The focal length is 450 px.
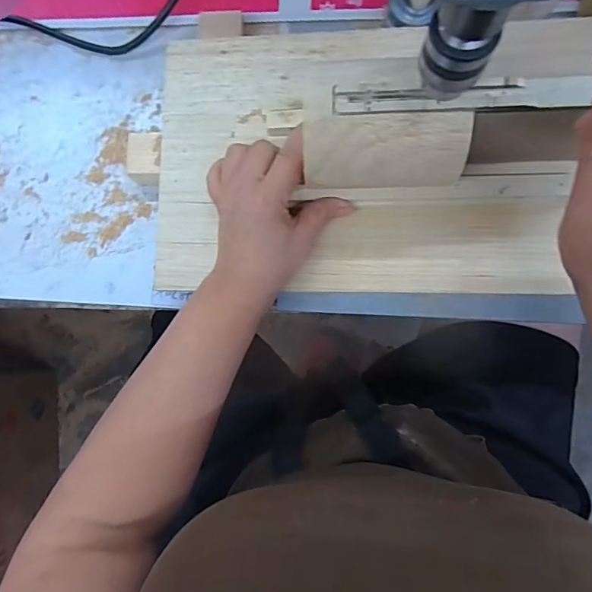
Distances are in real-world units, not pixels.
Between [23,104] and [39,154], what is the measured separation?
0.180 ft

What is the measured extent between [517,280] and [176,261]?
256mm

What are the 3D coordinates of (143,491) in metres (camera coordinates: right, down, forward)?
(-0.091, 0.117, 0.262)

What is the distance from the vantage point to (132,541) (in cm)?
25.2

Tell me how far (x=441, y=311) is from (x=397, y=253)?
67 millimetres

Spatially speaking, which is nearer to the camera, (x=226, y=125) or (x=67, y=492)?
(x=67, y=492)

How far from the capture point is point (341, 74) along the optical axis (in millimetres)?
270

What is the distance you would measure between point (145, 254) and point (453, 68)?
0.278 m

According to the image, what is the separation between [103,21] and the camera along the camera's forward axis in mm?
422

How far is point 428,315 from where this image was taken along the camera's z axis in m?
0.366

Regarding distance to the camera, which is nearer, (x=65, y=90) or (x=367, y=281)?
(x=367, y=281)

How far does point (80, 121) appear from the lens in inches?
16.11

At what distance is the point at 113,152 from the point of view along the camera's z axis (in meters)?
0.402

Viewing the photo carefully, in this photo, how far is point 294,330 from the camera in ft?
3.401

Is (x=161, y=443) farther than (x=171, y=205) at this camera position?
No

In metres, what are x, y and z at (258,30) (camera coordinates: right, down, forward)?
(-0.035, -0.240, 0.405)

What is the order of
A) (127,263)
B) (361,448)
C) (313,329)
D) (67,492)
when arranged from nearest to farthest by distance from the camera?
(67,492) < (361,448) < (127,263) < (313,329)

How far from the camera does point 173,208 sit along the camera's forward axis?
359 mm

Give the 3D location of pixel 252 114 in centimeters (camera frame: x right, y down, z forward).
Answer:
(-3.6, -14.6, 36.1)

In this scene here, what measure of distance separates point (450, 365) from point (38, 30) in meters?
0.517

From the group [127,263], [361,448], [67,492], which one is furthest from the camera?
[127,263]

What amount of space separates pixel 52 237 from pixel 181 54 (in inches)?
7.69

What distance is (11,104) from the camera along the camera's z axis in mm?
421
